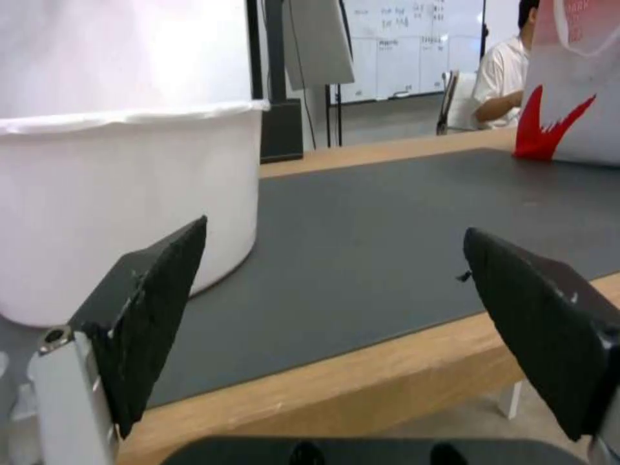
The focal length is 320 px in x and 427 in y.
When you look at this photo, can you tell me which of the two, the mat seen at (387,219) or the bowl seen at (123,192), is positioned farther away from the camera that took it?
The mat.
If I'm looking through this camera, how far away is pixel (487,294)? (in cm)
Roughly 10.7 cm.
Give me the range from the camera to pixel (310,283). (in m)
Its depth is about 0.238 m.
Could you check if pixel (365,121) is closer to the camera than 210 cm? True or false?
False.
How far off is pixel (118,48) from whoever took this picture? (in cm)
It's about 66.0 cm away.
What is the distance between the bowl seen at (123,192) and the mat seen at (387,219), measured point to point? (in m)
Around 0.253 m, point to point.
